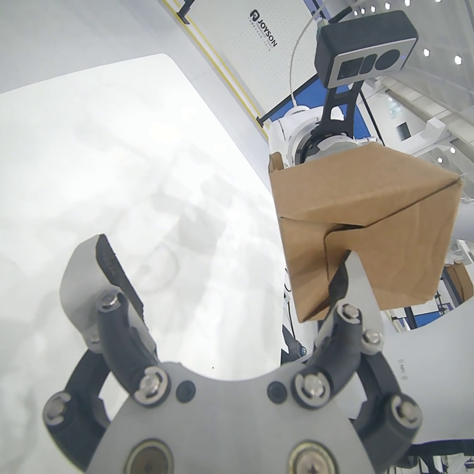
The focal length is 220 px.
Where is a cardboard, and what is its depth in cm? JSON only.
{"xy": [377, 201], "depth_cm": 9.5}
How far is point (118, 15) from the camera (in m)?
1.415
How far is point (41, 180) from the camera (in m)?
0.217
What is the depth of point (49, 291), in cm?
19.1
